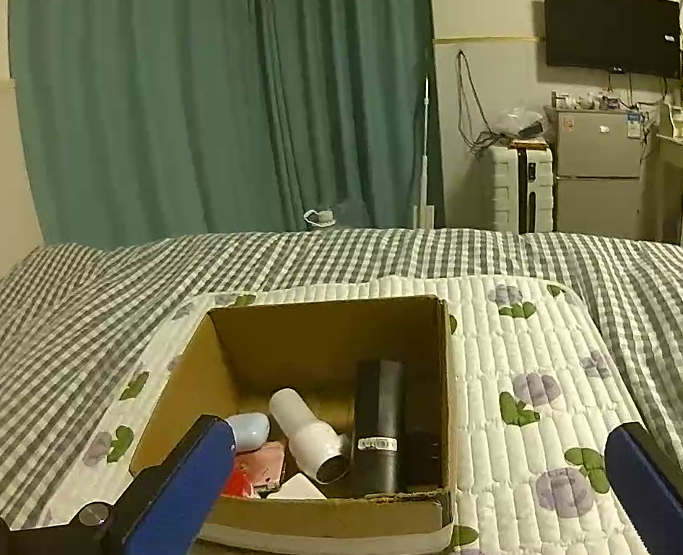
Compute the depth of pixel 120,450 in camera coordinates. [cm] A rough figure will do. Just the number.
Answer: 39
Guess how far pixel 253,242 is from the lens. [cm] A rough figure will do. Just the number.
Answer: 78
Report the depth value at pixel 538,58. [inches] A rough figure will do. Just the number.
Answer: 73
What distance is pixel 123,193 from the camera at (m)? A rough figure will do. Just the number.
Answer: 1.36
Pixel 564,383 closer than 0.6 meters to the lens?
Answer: Yes
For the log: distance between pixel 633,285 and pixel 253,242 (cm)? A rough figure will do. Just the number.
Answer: 61
